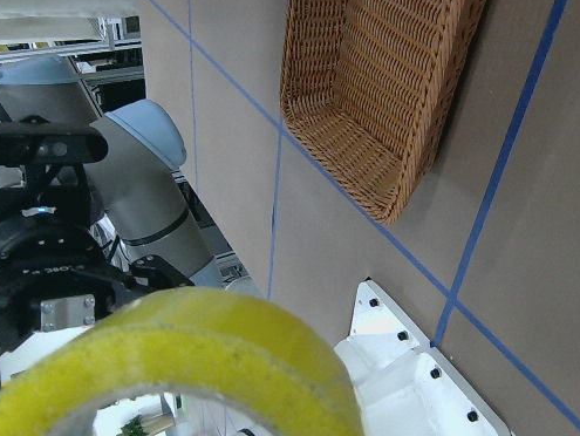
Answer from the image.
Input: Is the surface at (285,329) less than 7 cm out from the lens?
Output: No
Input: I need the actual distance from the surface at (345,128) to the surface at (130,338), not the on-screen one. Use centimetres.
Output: Around 55.7 cm
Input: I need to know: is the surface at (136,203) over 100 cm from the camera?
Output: No
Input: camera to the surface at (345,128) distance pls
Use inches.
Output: Around 25.6 in
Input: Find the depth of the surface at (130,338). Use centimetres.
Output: Around 11.9 cm
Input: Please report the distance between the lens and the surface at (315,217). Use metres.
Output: Around 0.820 m
